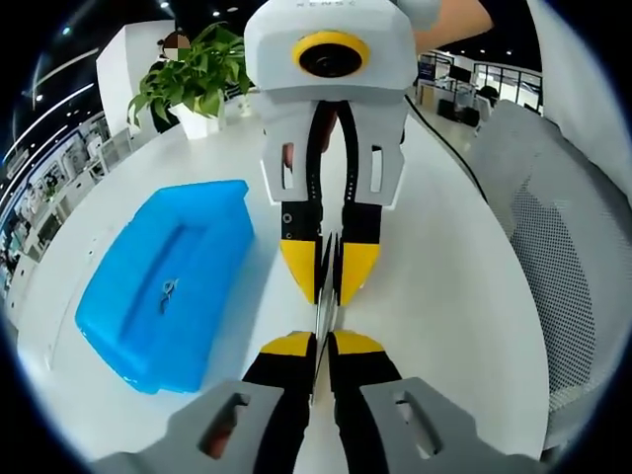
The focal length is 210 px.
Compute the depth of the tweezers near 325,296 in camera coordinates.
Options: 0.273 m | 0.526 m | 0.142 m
0.142 m
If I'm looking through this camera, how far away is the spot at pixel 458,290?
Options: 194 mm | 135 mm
135 mm
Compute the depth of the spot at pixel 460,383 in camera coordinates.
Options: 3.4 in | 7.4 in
3.4 in
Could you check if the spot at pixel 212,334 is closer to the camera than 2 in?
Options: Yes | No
No
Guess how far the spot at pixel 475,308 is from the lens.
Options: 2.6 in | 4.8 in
4.8 in
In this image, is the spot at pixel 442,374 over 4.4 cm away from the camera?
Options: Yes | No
Yes
